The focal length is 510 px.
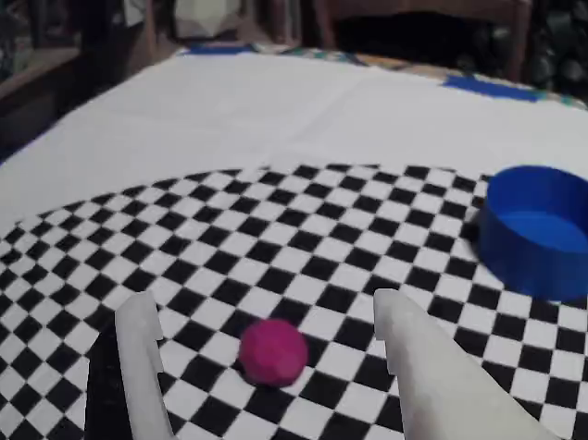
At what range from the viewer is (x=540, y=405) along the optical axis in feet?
0.70

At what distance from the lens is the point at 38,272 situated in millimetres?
326

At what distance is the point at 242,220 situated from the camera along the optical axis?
1.195 ft

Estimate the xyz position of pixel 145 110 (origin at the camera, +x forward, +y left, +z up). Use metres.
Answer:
(0.550, 0.173, 0.126)

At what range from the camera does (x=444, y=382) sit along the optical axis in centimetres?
7.8

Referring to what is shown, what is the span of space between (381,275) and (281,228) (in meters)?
0.08

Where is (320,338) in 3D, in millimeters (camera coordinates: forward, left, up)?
(270, -14, -64)

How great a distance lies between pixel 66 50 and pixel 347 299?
43.49 inches

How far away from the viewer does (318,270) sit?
314 mm

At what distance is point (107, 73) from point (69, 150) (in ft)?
3.05

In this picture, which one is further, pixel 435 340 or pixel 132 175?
pixel 132 175

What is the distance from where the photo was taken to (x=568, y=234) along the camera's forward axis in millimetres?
329

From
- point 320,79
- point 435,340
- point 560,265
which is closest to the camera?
point 435,340

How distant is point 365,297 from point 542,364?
113mm

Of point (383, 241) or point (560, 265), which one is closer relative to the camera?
point (560, 265)

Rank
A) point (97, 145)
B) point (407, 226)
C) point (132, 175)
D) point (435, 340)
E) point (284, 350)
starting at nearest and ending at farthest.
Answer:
point (435, 340) → point (284, 350) → point (407, 226) → point (132, 175) → point (97, 145)

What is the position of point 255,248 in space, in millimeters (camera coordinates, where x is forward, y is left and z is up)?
(337, 26, -19)

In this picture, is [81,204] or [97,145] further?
[97,145]

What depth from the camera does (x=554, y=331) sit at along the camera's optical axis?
0.839ft

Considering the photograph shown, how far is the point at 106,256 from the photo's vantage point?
1.107 feet

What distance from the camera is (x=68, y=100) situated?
4.349 ft

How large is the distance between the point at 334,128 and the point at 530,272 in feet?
0.83

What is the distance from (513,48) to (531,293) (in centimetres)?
59.8
